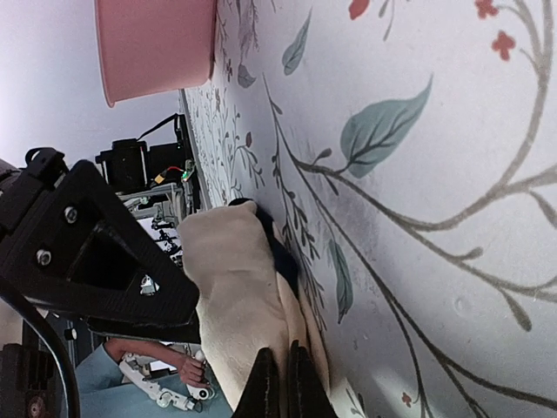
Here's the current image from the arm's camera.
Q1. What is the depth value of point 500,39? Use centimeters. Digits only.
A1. 2.9

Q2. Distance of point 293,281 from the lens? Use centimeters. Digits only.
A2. 11.4

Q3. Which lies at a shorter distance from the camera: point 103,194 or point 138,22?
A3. point 103,194

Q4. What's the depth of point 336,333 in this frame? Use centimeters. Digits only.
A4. 9.0

